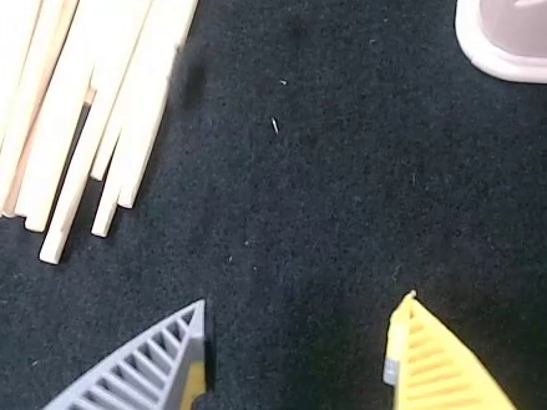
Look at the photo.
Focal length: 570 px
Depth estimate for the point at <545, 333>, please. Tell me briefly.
5.8 in.
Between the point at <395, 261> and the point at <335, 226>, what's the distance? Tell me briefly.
Best guess: 0.7 in.
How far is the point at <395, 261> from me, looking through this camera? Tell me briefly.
Its depth is about 6.2 in.
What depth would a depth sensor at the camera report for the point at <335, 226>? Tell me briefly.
Around 6.4 in.
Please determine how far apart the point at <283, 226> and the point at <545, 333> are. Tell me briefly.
I get 2.9 in.
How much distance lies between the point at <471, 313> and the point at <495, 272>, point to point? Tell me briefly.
Just about 0.5 in.
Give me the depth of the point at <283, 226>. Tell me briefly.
6.5 in from the camera.
